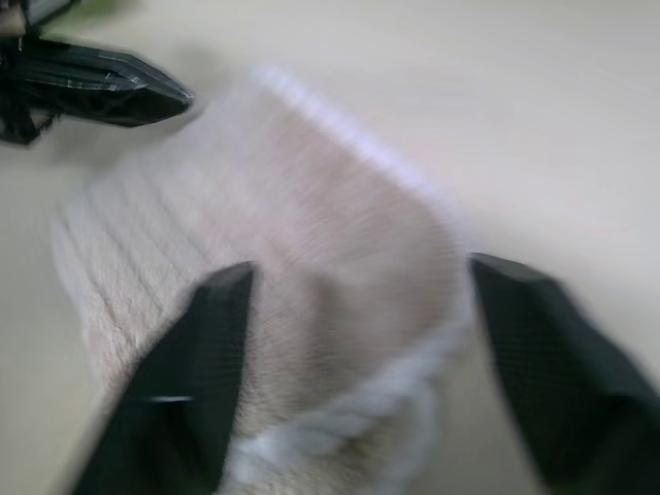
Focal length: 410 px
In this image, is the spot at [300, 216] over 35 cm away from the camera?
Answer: No.
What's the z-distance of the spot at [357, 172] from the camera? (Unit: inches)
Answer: It's roughly 7.8 in from the lens.
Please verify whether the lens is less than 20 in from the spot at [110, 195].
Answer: Yes.
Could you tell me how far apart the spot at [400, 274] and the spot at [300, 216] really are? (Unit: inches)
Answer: Somewhere around 2.1 in.
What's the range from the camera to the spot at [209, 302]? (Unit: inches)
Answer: The depth is 3.0 in.
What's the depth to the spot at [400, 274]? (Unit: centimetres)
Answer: Close to 15.6 cm.
